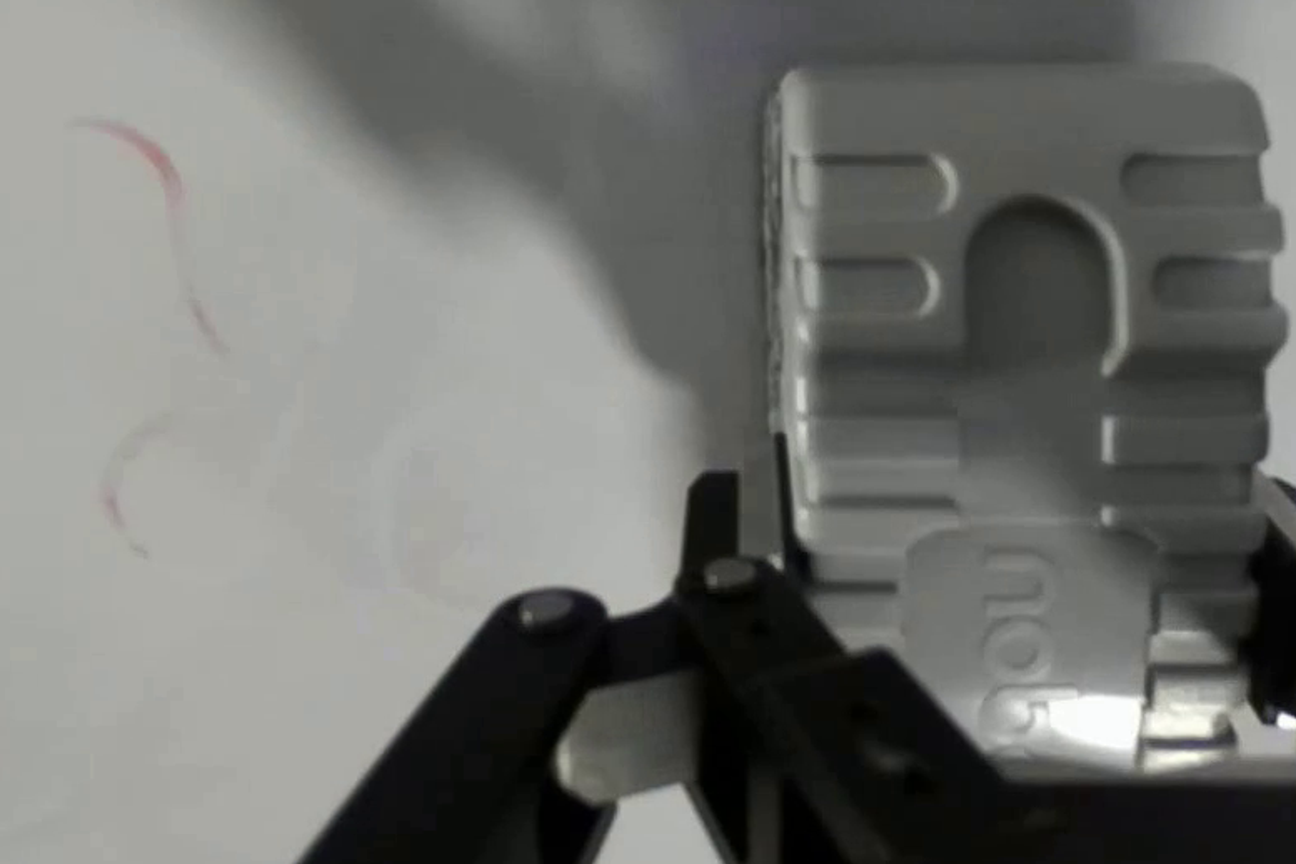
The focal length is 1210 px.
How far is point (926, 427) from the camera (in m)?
0.136
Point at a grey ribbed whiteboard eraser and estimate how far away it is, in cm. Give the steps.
Pixel: (1018, 214)
Edges: (1025, 65), (1025, 758)
Size in pixels = 758 − 65 = 693 px
Physical size ≈ 8.1 cm
Distance from the camera = focal length × physical size ÷ size in pixels = 1210 × 8.1 ÷ 693 = 14.1 cm
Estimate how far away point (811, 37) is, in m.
0.168
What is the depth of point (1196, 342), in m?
0.134
